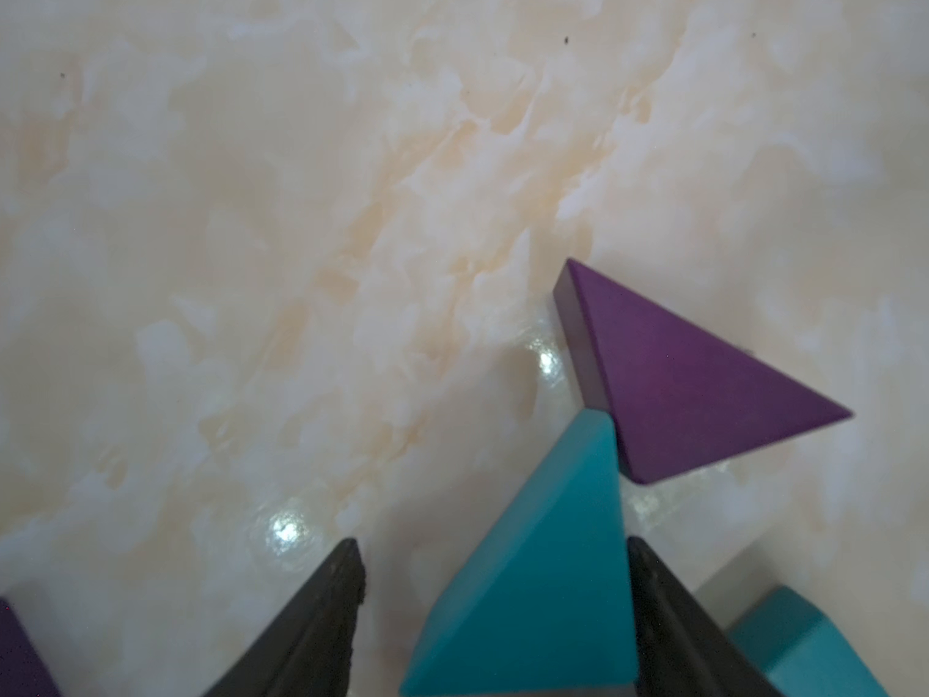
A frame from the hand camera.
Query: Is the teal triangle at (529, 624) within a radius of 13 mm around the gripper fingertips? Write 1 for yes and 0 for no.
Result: 0
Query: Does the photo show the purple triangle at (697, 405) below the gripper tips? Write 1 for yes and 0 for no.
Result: 0.
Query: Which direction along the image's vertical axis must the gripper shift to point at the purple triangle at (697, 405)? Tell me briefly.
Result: Go up.
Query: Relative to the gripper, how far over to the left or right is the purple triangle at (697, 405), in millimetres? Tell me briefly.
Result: About 36 mm right, I think.
